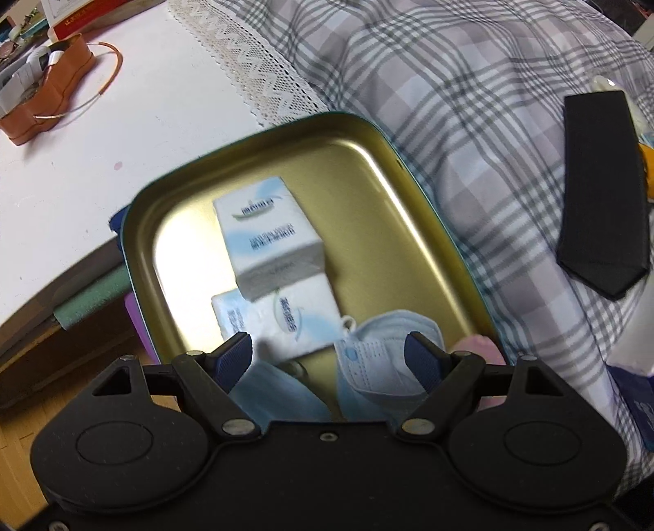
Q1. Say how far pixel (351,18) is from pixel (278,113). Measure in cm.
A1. About 11.3 centimetres, straight-line.

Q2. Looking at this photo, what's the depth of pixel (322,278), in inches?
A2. 7.1 inches.

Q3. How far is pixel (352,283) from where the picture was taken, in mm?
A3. The depth is 208 millimetres.

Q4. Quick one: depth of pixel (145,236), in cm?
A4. I'd estimate 19.3 centimetres.

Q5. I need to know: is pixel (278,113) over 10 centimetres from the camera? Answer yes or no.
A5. Yes.

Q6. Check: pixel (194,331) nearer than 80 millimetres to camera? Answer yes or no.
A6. No.

